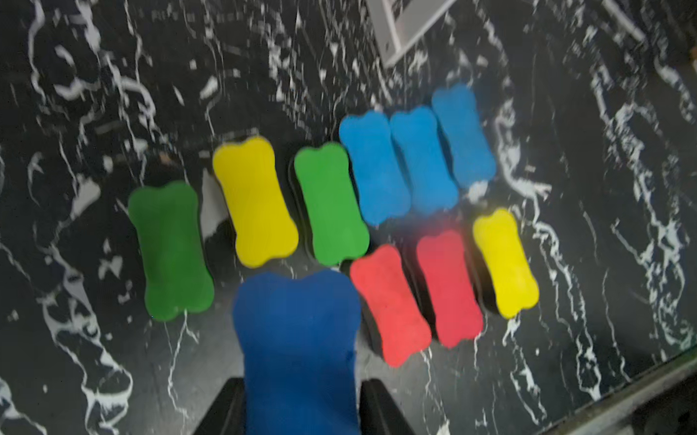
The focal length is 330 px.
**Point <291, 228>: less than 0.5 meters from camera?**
yes

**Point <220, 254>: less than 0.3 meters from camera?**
yes

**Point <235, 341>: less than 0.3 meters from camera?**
yes

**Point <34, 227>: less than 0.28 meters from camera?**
yes

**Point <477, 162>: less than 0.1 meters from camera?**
no

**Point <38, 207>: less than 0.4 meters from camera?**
yes

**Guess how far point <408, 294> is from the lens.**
approximately 0.226 meters

